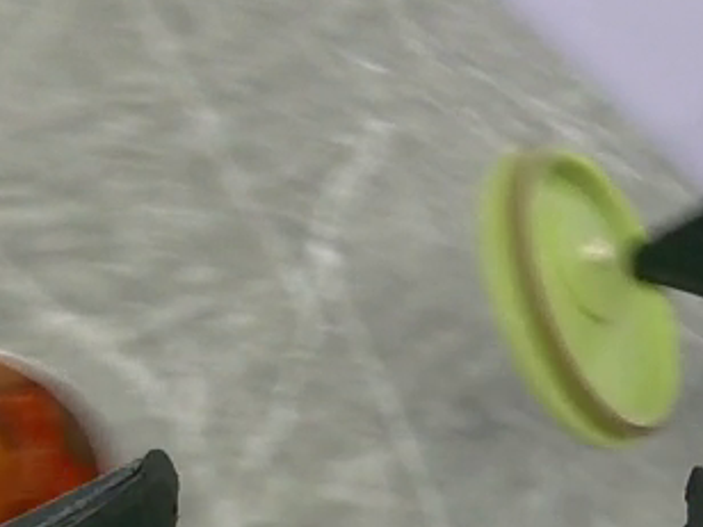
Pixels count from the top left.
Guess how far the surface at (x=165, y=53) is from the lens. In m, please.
0.603 m.
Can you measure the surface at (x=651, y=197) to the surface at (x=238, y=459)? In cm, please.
43.1 cm.
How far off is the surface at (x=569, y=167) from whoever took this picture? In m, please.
0.327 m.
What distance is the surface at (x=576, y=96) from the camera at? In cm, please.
76.3 cm.
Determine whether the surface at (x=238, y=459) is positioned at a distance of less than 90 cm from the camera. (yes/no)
Yes.
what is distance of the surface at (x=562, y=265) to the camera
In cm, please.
30.4 cm.
